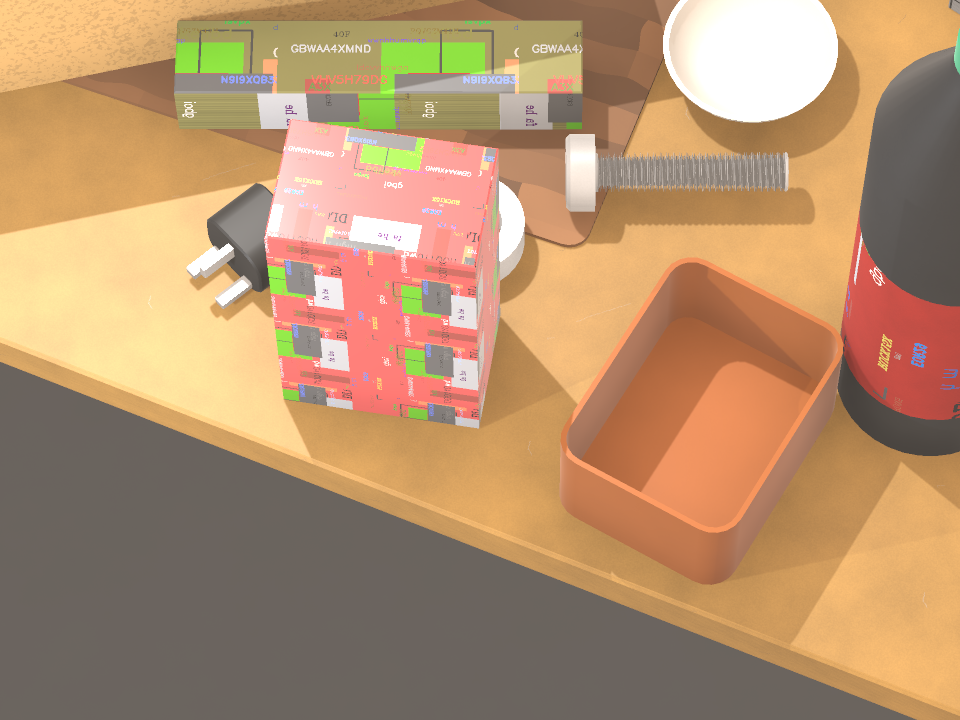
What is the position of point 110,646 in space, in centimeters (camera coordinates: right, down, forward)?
(-26.5, 20.6, 286.8)

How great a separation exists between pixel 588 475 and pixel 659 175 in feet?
0.59

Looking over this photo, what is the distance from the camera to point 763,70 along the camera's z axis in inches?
79.06

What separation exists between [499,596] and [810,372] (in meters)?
0.98

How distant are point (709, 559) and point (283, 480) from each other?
3.591 feet

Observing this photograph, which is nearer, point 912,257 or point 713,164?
point 912,257

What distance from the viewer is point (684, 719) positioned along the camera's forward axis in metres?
2.84

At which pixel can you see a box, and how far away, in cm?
[385, 272], 179.5 cm

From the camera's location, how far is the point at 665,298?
191.1cm

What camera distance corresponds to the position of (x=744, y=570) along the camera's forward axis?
1.89 metres

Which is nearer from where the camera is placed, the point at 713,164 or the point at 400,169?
the point at 400,169

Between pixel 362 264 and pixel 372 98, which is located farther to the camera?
pixel 372 98

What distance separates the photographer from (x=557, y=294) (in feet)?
6.42

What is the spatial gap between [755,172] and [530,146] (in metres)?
0.12

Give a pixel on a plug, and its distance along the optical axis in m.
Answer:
(238, 244), 1.933 m

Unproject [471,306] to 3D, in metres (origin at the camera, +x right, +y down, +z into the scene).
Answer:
(-0.004, -0.024, 1.810)

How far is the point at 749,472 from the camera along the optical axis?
6.263 feet

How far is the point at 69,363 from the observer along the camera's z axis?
194.2 centimetres

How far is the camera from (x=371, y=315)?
1835 millimetres
